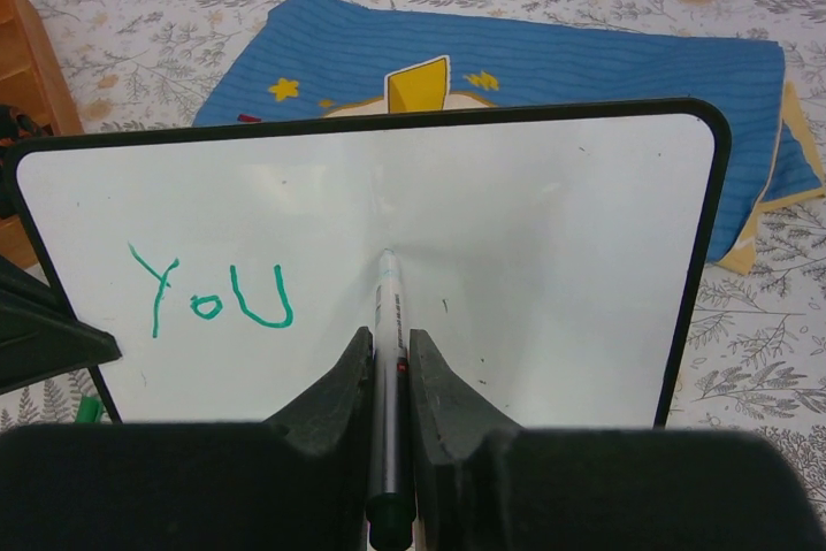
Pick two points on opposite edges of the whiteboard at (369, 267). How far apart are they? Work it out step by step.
Actual size ≈ 29.9 cm
Endpoints: (45, 267), (701, 267)
Size in the image = 701 - 45 = 656 px
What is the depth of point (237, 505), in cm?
3.4
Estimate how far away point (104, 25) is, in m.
0.548
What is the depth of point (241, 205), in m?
0.213
